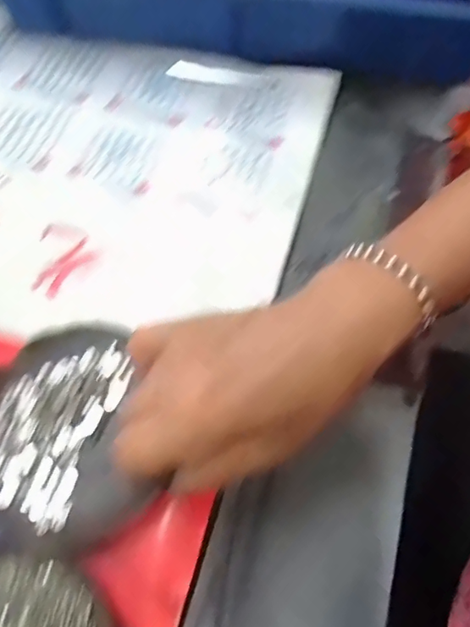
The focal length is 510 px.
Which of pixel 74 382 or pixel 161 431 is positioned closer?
pixel 161 431

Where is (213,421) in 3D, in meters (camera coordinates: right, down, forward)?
(-0.008, 0.043, 0.208)

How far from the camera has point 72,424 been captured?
29.4cm

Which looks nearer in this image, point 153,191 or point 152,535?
point 152,535

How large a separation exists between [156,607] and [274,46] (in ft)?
1.28

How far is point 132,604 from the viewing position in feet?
0.88

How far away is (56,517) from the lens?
27.6 centimetres

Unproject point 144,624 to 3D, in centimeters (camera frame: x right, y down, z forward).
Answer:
(-4.4, 15.1, 26.5)

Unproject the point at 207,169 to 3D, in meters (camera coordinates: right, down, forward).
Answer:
(-0.020, -0.108, 0.371)

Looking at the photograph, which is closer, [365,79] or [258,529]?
[258,529]

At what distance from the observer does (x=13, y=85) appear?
40.8 cm

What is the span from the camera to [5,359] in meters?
0.32

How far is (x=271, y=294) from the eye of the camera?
1.069ft

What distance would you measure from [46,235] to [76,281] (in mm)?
44

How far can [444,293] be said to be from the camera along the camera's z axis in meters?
0.24

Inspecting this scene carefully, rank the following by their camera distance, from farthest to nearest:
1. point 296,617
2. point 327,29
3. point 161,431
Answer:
point 327,29 > point 296,617 > point 161,431

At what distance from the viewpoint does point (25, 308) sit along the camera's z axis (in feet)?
1.09

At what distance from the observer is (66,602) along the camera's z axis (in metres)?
0.26

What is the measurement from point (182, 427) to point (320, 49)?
0.33 meters

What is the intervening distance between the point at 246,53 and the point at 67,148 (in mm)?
168

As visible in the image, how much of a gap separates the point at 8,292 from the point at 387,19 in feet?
1.08

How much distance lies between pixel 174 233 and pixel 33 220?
0.333 ft

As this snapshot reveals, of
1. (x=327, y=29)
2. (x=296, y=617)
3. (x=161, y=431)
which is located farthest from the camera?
(x=327, y=29)
